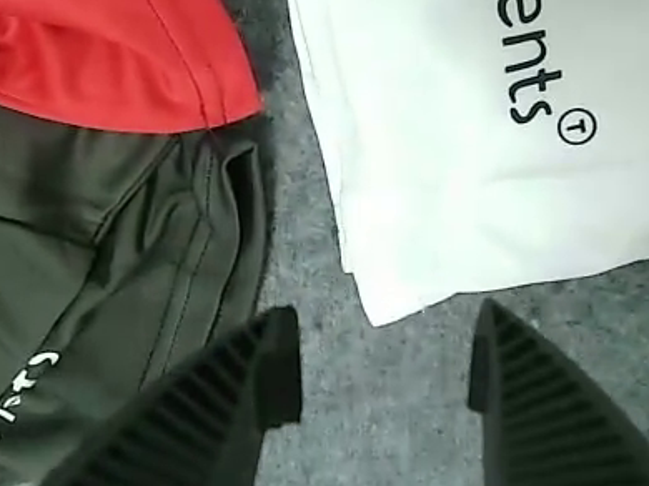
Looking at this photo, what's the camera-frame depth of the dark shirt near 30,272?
about 0.243 meters
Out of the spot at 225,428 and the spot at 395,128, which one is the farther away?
the spot at 395,128
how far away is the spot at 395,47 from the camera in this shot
about 0.245 meters
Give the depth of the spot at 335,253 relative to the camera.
about 0.261 meters
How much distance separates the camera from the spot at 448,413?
about 0.266 meters
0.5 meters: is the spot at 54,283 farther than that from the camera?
nope
